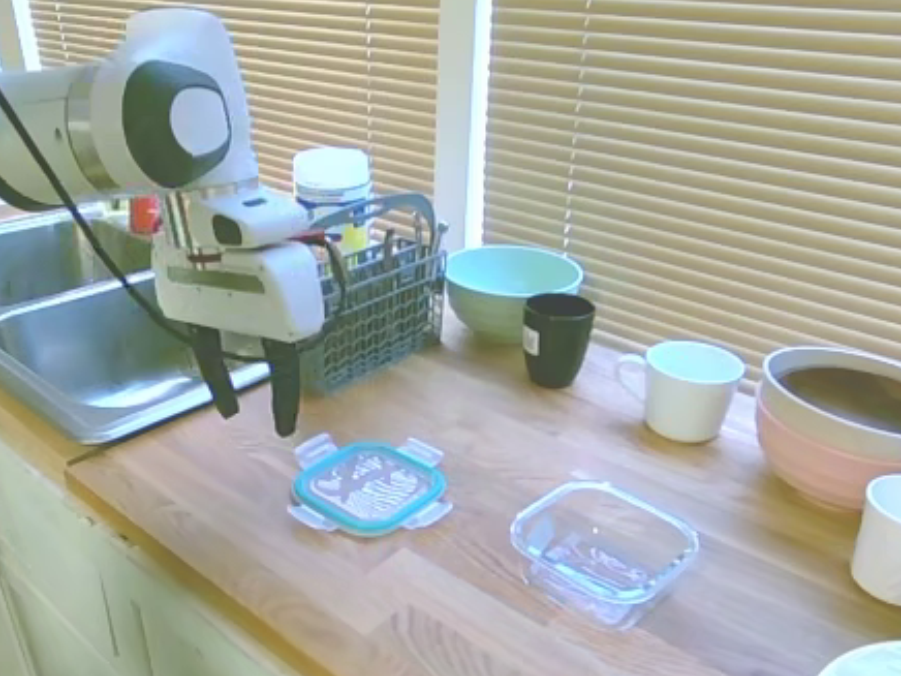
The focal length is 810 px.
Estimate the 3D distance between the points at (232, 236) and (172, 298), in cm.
15.3
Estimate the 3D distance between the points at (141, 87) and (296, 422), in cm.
31.1
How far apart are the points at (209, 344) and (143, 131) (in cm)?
25.2
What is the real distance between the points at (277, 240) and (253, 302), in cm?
6.2
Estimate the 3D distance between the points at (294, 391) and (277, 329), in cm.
7.8
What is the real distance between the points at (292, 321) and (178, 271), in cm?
15.7
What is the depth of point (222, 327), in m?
0.77
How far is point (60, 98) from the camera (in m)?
0.55
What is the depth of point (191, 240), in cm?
66.0
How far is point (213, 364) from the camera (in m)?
0.77
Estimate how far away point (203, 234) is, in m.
0.65
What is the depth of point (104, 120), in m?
0.54
